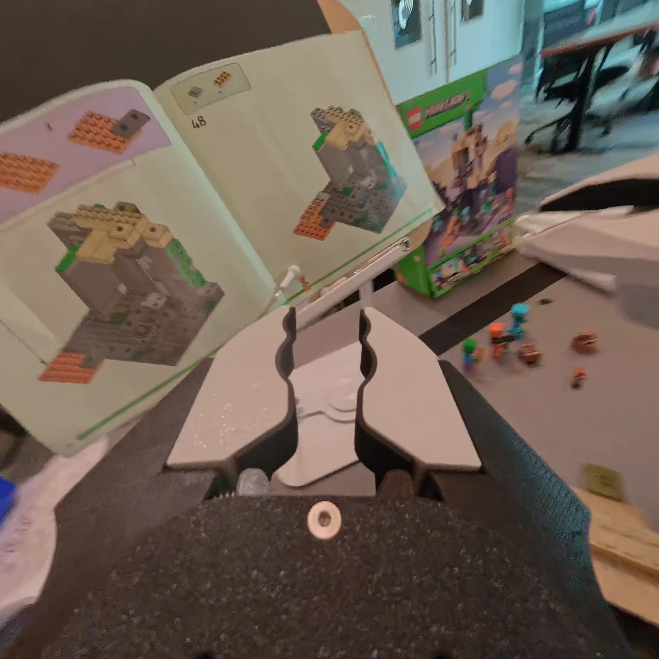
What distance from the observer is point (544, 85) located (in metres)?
2.57

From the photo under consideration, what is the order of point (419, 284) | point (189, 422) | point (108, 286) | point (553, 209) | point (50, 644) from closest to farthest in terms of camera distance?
1. point (50, 644)
2. point (189, 422)
3. point (553, 209)
4. point (108, 286)
5. point (419, 284)

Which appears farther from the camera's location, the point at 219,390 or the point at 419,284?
the point at 419,284

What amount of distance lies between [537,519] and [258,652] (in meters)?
0.05

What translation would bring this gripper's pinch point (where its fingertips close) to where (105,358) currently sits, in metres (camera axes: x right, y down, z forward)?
(-0.147, 0.028, 0.039)

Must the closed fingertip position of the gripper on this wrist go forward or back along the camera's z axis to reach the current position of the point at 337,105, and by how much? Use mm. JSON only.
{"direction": "forward", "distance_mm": 92}

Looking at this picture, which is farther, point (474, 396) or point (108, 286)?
point (108, 286)

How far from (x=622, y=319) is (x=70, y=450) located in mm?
547

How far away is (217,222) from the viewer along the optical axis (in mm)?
199

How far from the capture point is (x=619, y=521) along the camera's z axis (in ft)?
0.46

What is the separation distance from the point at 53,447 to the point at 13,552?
0.24 metres

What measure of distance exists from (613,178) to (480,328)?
27.8 cm

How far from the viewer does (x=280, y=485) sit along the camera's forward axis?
11.93 inches

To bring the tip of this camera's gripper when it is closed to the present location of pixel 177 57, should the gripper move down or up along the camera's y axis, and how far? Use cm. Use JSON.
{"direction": "up", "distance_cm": 17.8}

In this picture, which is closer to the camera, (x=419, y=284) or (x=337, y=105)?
(x=337, y=105)

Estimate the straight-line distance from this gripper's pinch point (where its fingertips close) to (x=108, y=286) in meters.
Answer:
0.15

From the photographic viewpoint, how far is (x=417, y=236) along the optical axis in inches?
11.40

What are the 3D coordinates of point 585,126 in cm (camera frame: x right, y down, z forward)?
(260.5, -206.7, 281.4)

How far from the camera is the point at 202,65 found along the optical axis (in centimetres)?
19.6

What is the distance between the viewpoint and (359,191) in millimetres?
244

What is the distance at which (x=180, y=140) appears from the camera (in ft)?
0.63

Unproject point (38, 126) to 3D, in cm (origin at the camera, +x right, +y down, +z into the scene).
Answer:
(-16.8, -11.7, 15.9)

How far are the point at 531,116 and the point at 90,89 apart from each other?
5.18 metres

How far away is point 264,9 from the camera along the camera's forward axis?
213mm

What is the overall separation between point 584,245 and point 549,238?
0.048ft

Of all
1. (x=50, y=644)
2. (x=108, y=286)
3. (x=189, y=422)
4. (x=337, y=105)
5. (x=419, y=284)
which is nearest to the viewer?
(x=50, y=644)

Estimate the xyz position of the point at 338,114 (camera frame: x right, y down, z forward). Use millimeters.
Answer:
(8, -183, 235)
